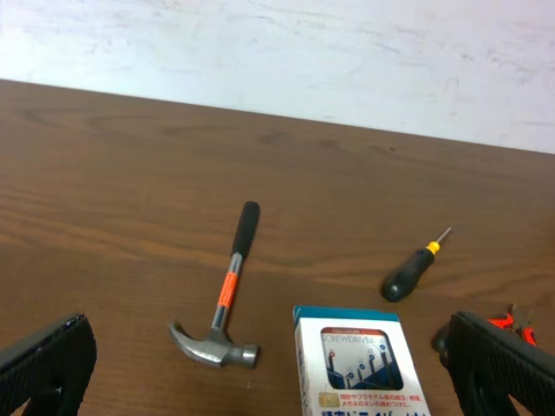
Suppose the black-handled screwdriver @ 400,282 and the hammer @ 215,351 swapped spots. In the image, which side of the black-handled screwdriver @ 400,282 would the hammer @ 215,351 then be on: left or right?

Right

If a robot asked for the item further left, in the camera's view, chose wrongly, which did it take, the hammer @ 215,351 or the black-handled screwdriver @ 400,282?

The black-handled screwdriver

